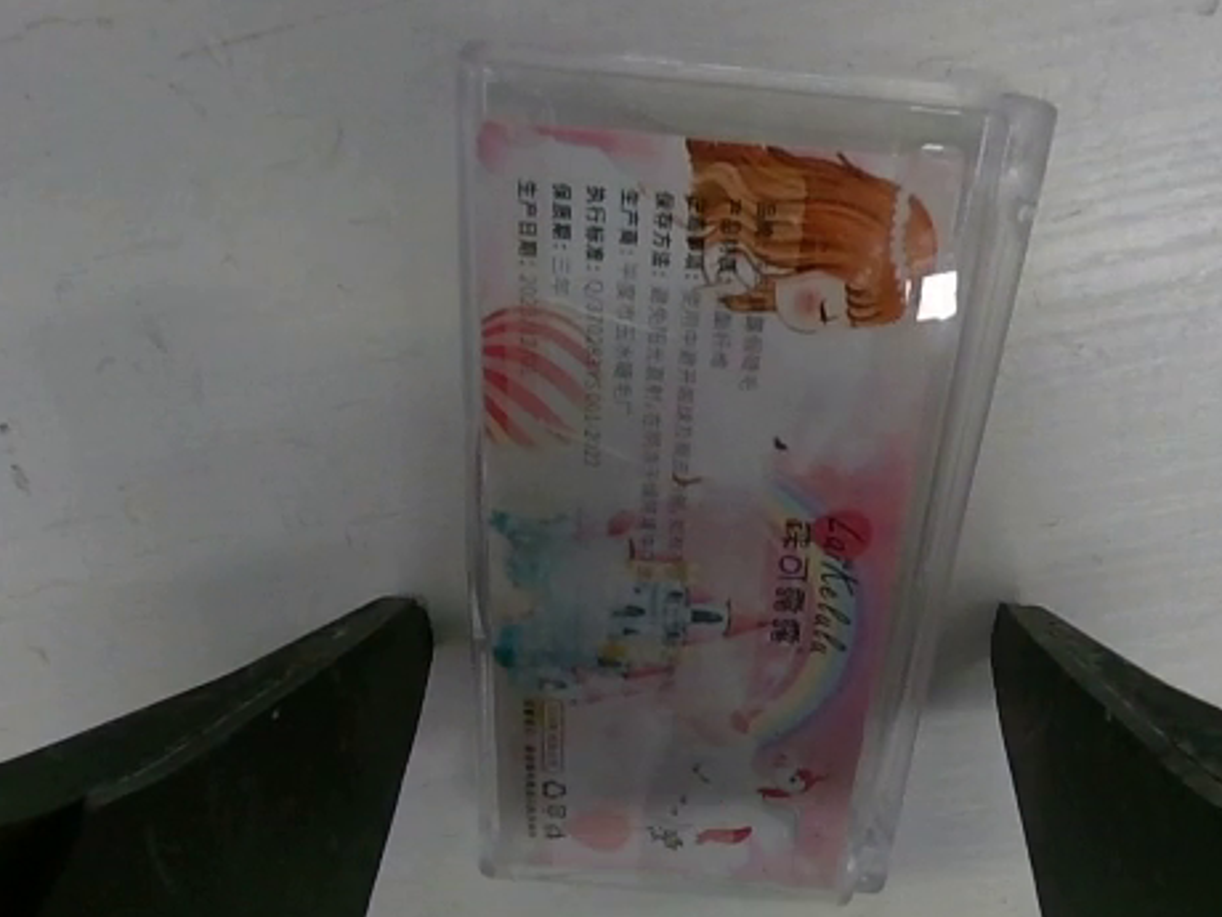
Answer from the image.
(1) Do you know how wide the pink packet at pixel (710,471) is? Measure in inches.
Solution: 2.6 inches.
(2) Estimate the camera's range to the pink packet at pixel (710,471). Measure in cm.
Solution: 12.4 centimetres.
